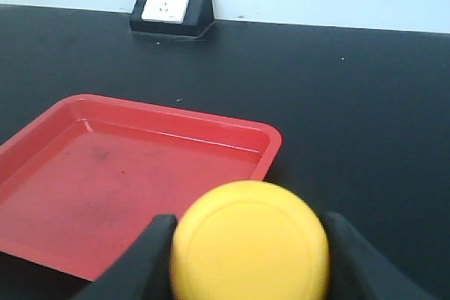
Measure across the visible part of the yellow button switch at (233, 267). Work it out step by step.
True span ≈ 3.5 cm
Opposite edges: (171, 267), (327, 267)
Apparent span = 327 - 171 = 156 px
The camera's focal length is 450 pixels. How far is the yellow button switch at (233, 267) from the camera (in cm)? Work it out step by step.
Depth = focal length × true span / apparent span = 450 × 3.5 / 156 = 10.1 cm
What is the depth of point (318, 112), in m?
0.63
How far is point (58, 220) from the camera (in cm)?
49.0
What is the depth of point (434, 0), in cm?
78.2
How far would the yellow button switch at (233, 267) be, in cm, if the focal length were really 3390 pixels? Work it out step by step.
Depth = focal length × true span / apparent span = 3390 × 3.5 / 156 = 76.1 cm
